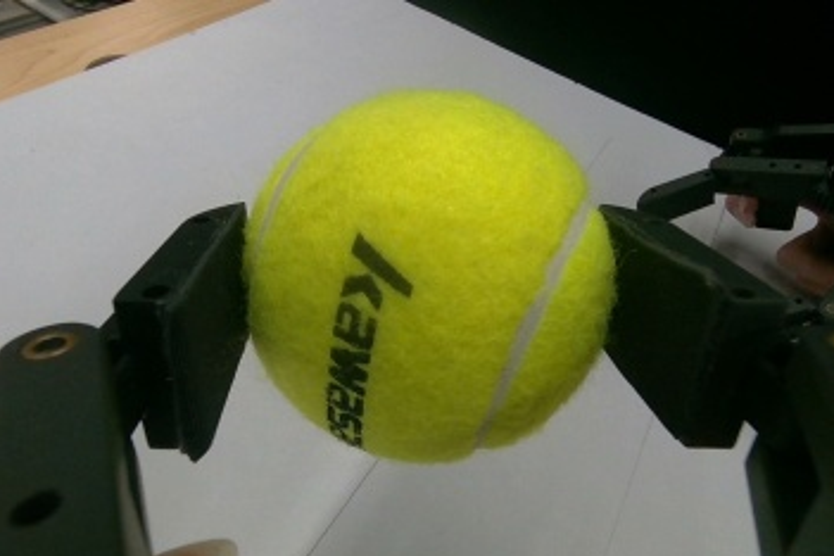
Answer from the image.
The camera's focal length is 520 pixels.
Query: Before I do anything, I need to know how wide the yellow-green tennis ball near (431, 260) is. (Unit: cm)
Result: About 6.4 cm
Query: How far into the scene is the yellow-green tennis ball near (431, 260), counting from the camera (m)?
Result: About 0.076 m
